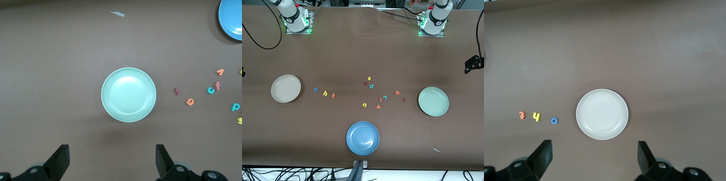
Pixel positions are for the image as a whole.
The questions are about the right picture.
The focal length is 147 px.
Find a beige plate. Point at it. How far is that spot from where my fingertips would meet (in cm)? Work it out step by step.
Where the fingertips would meet: pixel (596, 144), depth ≈ 16.4 cm
Beige plate: pixel (602, 114), depth ≈ 57.6 cm
Ahead = object depth − fingertip depth = 57.6 − 16.4 = 41.2 cm
Right of the fingertips ≈ -0.4 cm
Down from the fingertips ≈ 3.2 cm
Total distance = √(ahead² + right² + down²) = √(41.2² + (-0.4)² + 3.2²) = 41.3 cm
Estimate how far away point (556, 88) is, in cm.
56.9
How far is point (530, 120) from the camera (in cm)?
58.2
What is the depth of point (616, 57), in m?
0.557
